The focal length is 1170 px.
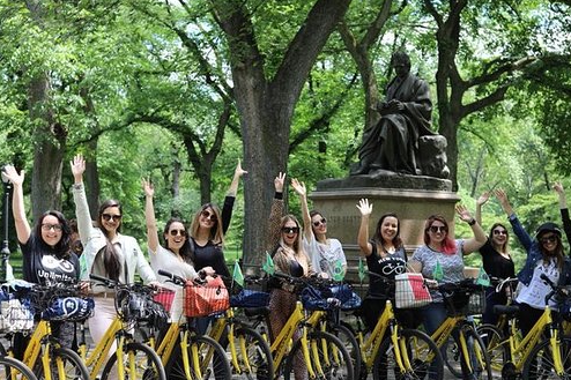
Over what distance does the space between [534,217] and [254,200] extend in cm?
3445

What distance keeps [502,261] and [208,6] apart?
24.3ft

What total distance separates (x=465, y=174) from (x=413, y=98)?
50553 mm

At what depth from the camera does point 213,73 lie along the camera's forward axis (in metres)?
31.9

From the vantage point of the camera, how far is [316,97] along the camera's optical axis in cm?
3546

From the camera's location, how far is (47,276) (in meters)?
7.92

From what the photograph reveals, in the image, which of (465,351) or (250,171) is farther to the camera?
(250,171)

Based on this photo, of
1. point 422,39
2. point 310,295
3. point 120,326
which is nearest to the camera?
point 120,326

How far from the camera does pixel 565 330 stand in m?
11.1

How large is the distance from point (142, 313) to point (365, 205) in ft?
10.0

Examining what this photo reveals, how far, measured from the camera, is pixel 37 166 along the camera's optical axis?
2806 cm

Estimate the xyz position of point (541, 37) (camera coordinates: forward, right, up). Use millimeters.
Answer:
(28097, 6169, 3676)

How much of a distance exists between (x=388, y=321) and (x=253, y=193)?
7765mm

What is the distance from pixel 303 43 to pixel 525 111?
49.8 ft

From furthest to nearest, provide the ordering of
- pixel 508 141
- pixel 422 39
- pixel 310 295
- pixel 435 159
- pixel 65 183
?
1. pixel 65 183
2. pixel 508 141
3. pixel 422 39
4. pixel 435 159
5. pixel 310 295

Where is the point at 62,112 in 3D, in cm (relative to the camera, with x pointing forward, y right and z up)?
(2937, -560, 195)

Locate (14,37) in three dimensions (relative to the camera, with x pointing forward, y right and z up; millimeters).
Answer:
(16616, -3859, 2172)

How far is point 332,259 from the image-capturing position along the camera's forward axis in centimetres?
1042

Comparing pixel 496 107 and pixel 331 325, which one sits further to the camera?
pixel 496 107

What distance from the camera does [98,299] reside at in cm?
838

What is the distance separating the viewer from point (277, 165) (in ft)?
56.0

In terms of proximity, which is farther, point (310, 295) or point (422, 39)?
point (422, 39)

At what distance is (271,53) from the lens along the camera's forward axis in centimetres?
2396
